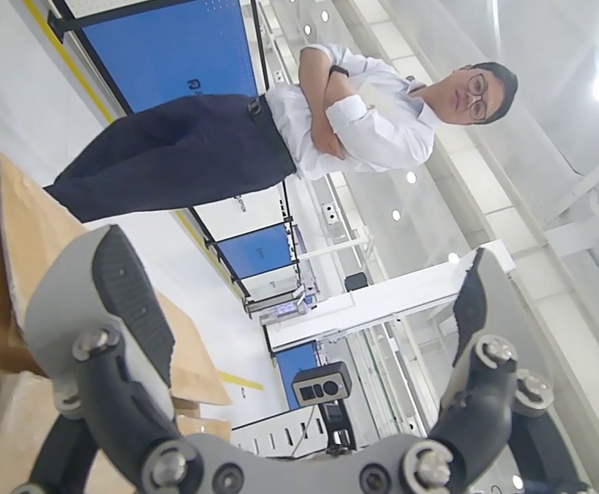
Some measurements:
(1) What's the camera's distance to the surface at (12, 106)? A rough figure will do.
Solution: Approximately 1.4 meters.
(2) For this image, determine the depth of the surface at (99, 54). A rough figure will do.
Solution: Approximately 2.1 meters.
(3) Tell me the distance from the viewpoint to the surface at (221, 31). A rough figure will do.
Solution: Approximately 2.1 meters.
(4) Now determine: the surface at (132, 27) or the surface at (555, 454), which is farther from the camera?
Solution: The surface at (132, 27).
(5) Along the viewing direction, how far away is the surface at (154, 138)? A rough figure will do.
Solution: Approximately 1.1 meters.
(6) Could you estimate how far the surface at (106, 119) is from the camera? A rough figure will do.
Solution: Approximately 2.3 meters.
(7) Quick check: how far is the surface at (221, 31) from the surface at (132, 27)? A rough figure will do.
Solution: Approximately 0.5 meters.
